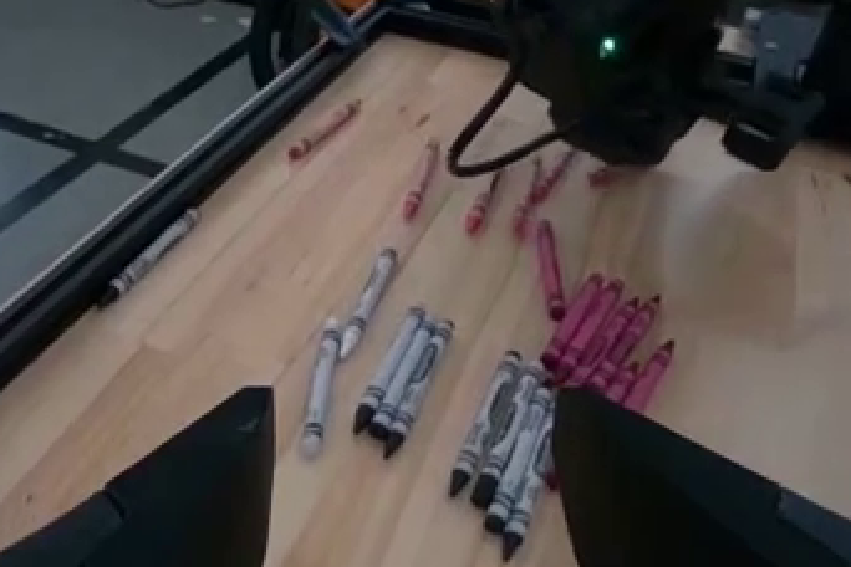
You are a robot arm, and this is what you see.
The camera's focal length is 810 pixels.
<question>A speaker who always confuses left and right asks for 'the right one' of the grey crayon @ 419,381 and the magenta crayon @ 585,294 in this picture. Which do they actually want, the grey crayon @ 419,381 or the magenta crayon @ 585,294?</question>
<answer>the grey crayon</answer>
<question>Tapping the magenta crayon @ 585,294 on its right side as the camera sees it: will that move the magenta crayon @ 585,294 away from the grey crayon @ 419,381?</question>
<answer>no</answer>
